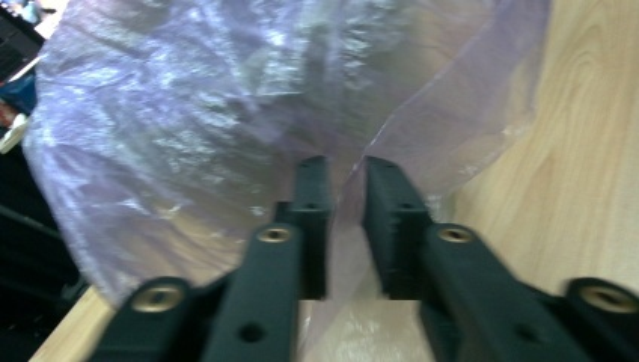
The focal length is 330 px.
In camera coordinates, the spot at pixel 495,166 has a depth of 10.2 inches.
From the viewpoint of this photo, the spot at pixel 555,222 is 8.4 inches away.
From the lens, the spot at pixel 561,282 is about 7.5 inches away.
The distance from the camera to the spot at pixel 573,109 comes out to 10.0 inches.
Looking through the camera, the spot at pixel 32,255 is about 67.1 inches away.
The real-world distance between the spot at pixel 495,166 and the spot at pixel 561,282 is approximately 3.9 inches.
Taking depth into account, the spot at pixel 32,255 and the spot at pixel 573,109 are 89.8 inches apart.
